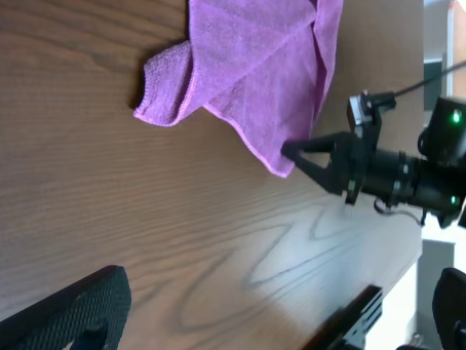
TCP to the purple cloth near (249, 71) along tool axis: 307 mm
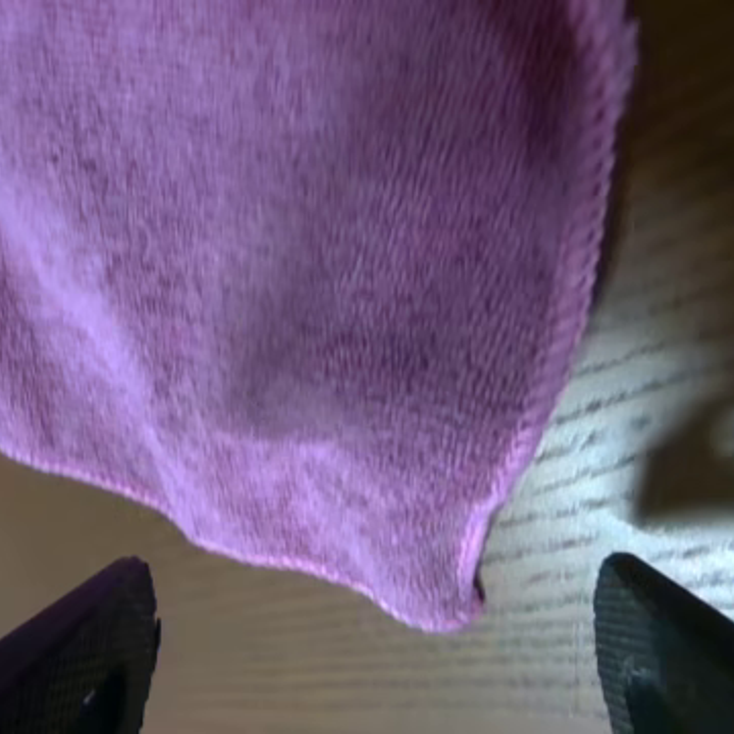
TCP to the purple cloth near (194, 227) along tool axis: 46 mm
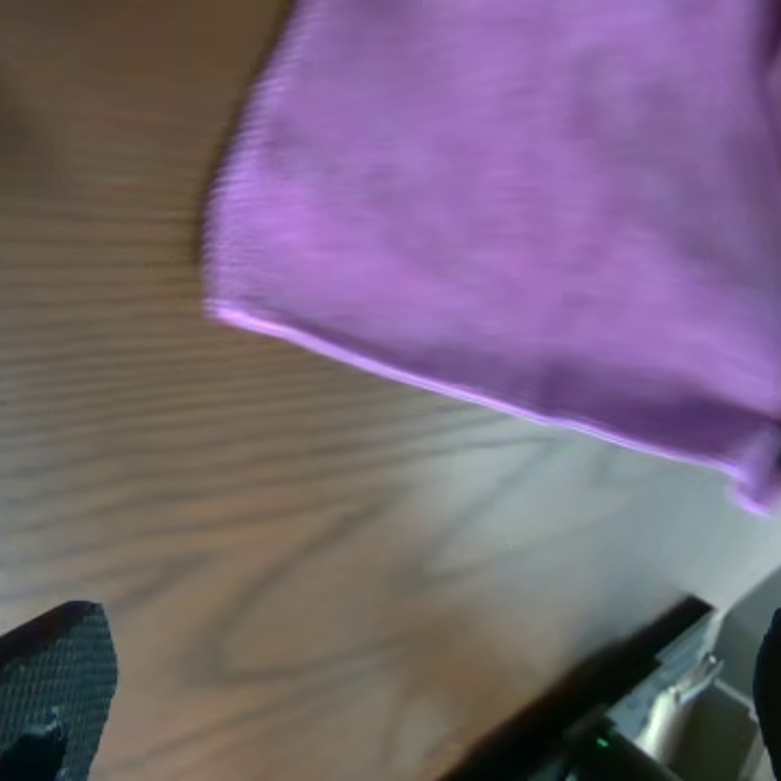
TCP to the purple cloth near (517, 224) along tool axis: 187 mm
